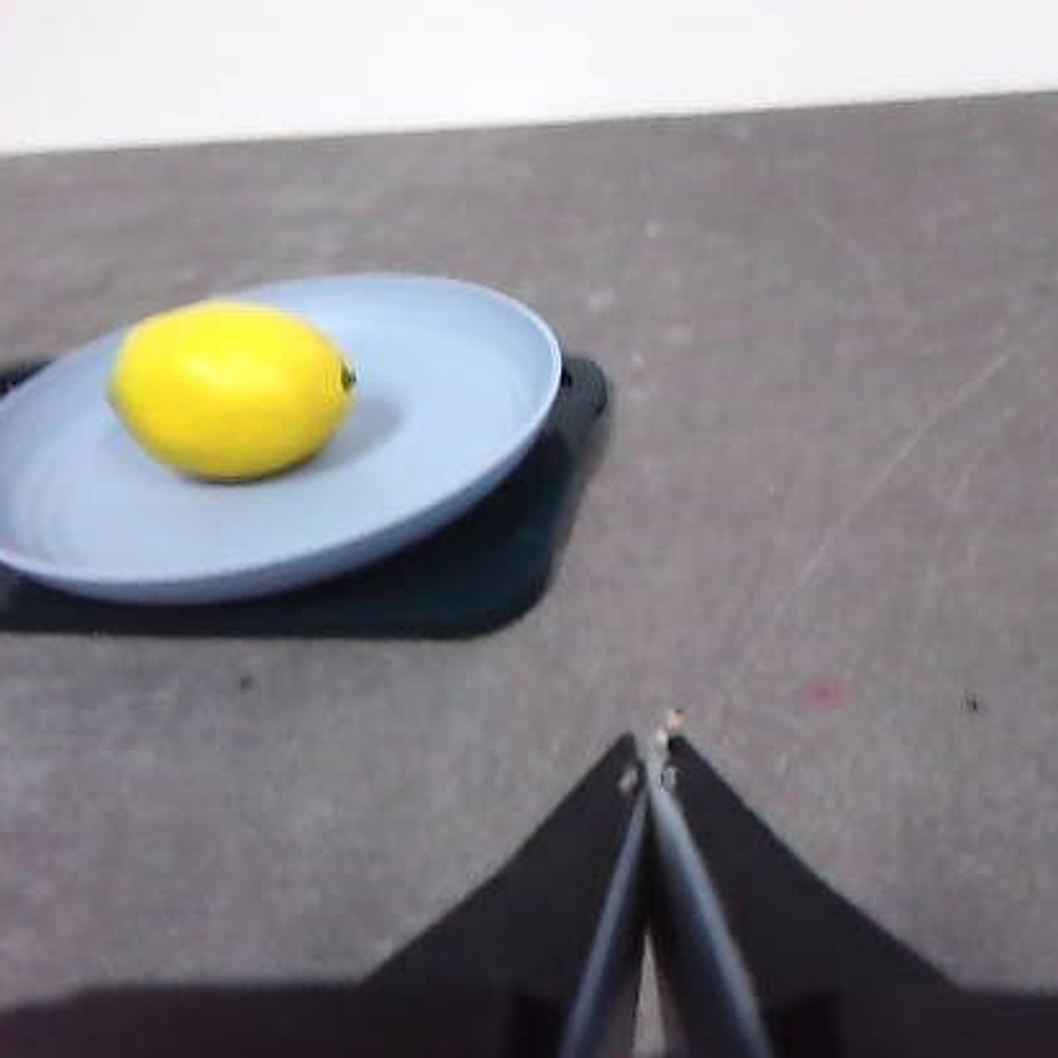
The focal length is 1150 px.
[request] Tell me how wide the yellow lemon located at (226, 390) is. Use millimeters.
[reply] Just about 74 mm.
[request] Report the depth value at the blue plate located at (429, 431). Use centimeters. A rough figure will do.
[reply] I'd say 41 cm.
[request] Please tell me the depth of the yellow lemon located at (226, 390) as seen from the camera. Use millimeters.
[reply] Somewhere near 362 mm.
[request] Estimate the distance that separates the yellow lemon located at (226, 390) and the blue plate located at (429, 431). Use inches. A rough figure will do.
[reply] The distance is about 3 in.
